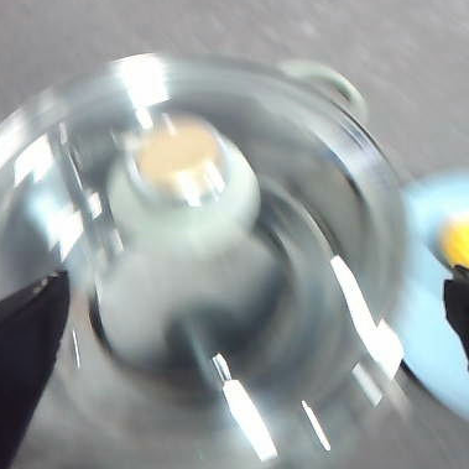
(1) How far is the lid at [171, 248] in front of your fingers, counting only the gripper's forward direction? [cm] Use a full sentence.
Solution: Along the gripper's pointing direction, the lid at [171, 248] lies ahead of the fingertips by 13.0 cm.
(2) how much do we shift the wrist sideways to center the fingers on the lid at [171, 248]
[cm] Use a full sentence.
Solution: The lateral move that lines the hand up with the lid at [171, 248] is 4.3 cm to the left.
